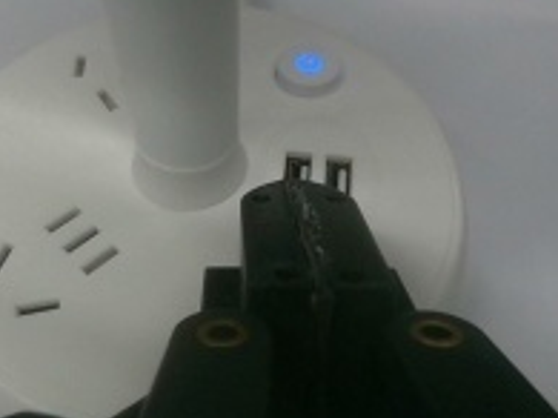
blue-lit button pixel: <307, 70>
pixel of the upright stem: <153, 7>
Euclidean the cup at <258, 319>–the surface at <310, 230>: Not visible.
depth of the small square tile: No small square tile in view.
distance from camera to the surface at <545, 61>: 0.205 meters.
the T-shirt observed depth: T-shirt not found.
